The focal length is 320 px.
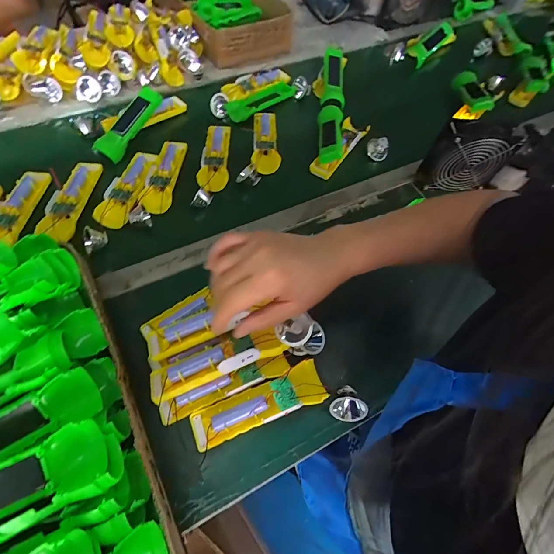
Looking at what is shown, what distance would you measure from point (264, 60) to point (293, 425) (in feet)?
2.57

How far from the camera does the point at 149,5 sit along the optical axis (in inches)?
27.18

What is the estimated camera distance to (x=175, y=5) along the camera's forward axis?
78.6 cm

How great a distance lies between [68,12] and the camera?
1.13 meters

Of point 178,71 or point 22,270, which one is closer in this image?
point 22,270

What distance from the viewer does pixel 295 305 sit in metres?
0.29

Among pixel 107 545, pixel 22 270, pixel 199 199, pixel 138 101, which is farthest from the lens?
pixel 138 101

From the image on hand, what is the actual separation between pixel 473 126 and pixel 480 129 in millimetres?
12

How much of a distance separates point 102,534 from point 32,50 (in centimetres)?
81.1

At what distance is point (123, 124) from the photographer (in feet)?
2.09

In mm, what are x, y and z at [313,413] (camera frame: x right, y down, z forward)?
(45, 170, 399)

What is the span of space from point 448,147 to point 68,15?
139.3 centimetres

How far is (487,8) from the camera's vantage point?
104.1 cm

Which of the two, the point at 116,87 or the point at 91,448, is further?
the point at 116,87

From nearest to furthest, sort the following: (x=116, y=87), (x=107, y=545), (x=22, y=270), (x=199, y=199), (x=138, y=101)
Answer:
(x=107, y=545)
(x=22, y=270)
(x=199, y=199)
(x=138, y=101)
(x=116, y=87)

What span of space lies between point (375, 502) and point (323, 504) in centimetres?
20.7

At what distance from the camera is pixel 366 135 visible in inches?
24.72

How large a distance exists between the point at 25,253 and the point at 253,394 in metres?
0.31

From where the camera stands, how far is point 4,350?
19.4cm

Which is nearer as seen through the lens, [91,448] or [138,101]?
[91,448]

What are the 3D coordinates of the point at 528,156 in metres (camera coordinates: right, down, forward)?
(0.452, -0.217, 0.578)

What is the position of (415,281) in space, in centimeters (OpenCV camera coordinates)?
(17.8, 0.6, 41.4)

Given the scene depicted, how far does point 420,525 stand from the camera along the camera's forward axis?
0.34 m
